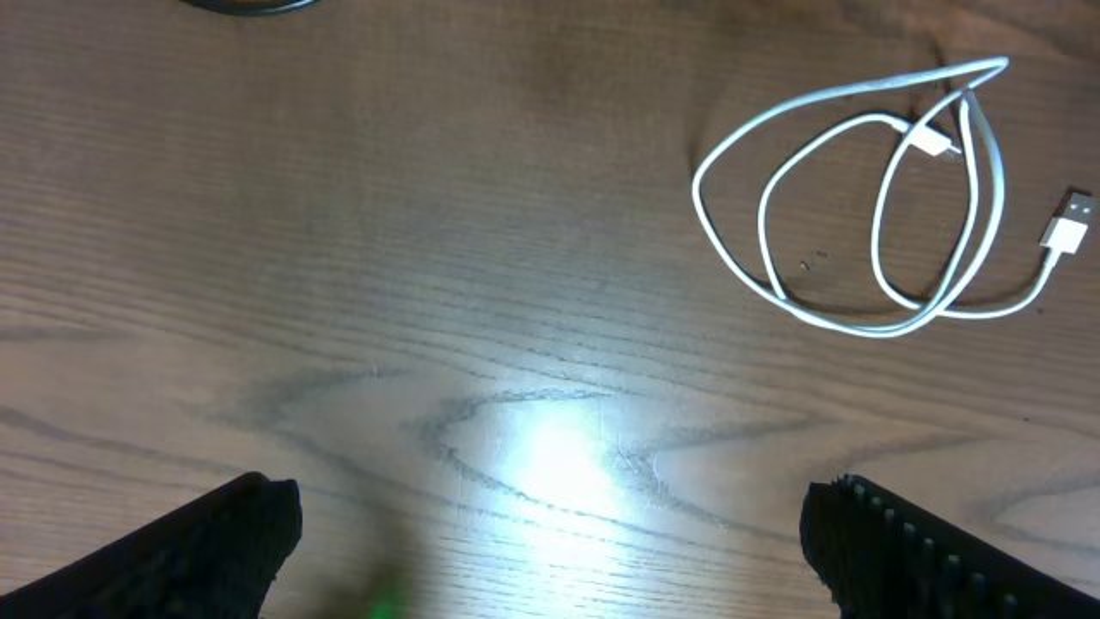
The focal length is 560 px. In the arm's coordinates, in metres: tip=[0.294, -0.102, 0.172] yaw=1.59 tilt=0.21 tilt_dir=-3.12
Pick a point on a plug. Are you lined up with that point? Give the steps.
Plug: at (1068, 226)
Spot straight below the gripper: (551, 289)
Offset right in the picture ≈ 0.239 m
Offset up in the picture ≈ 0.035 m
Picture right, in the arm's axes = (cos(yaw), sin(yaw)) = (cos(1.59), sin(1.59)) = (-0.019, 1.000)
Picture up, in the arm's axes = (-sin(yaw), cos(yaw)) = (-1.000, -0.019)
Move = offset right × picture right + offset up × picture up = 0.239 × (-0.019, 1.000) + 0.035 × (-1.000, -0.019) = (-0.040, 0.238) m
New position = tip + move = (0.294, -0.102) + (-0.040, 0.238) = (0.254, 0.136) m
Distance to move = √((-0.040)² + 0.238²) = 0.241 m
Lined up (within 0.02 m)? 0.241 ≥ 0.02, so no
